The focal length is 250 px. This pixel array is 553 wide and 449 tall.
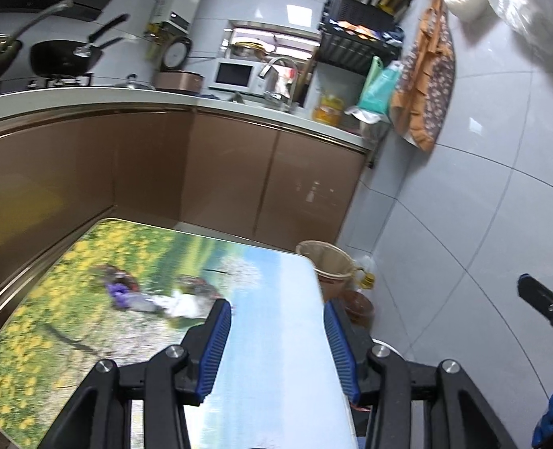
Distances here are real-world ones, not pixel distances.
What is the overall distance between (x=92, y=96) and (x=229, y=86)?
1.29 m

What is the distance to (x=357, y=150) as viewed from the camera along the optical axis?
1.15 m

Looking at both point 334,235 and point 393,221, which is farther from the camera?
point 334,235

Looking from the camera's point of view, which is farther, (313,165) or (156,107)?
(313,165)

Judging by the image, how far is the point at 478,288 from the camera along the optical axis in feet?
1.44

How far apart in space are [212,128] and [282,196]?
1.682 feet

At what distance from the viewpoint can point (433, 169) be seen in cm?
77.8

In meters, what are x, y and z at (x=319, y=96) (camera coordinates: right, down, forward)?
(0.296, -0.890, 1.535)

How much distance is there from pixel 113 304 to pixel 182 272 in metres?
0.16

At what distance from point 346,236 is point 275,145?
58.4cm

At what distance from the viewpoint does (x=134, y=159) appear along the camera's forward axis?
2.504 ft

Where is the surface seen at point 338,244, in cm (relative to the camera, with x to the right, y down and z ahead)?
(34.2, 10.9, 131.9)

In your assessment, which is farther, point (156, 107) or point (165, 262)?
point (156, 107)

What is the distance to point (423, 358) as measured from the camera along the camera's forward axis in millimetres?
548

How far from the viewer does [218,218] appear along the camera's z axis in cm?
137.7

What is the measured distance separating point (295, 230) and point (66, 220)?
1106 millimetres

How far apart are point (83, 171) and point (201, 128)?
0.76 meters

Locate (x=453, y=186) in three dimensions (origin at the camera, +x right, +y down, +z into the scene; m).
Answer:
(0.568, -0.132, 0.642)

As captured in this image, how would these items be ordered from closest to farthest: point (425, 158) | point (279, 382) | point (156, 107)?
point (279, 382)
point (156, 107)
point (425, 158)

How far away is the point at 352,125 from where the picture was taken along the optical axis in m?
1.55

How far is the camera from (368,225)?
1126 mm

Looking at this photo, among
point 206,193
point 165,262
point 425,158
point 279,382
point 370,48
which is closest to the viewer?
point 279,382

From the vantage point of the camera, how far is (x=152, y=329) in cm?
33.0
